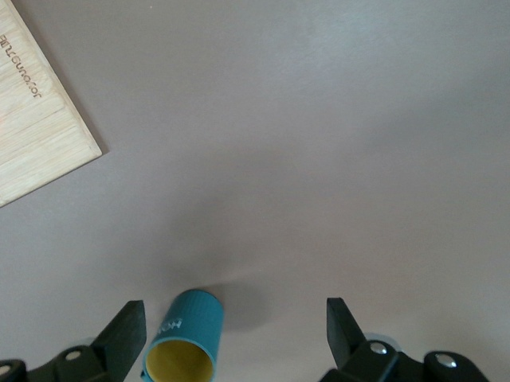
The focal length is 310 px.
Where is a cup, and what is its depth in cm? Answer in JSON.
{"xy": [186, 339], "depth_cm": 31.4}
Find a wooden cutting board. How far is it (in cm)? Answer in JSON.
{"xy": [32, 134], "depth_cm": 36.5}
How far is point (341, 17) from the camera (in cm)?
32.9
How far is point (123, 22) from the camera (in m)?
0.34
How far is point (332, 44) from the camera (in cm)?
33.7
